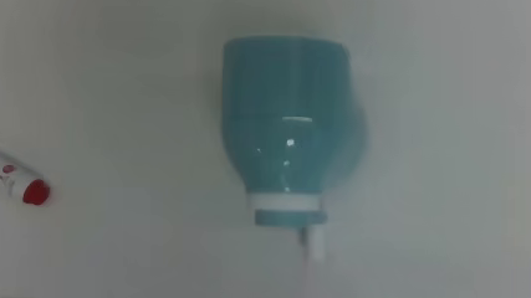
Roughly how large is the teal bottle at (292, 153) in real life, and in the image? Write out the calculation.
Real size ≈ 8.8 cm
Edge pixels: (292, 36), (292, 227)
Size in pixels = 227 - 36 = 191 px
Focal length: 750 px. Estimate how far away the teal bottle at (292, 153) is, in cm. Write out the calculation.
Distance from the camera = focal length * real size / size in pixels = 750 * 8.8 / 191 = 34.6 cm
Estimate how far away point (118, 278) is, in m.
0.434
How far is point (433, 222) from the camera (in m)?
0.406
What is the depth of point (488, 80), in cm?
40.6
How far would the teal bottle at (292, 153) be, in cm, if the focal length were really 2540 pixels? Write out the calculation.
Distance from the camera = focal length * real size / size in pixels = 2540 * 8.8 / 191 = 117.0 cm
